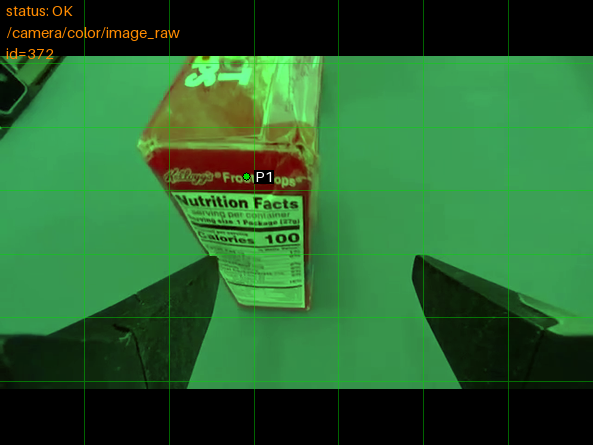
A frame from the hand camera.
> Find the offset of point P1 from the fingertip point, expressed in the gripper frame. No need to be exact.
Left by 22 millimeters, up by 40 millimeters and back by 19 millimeters
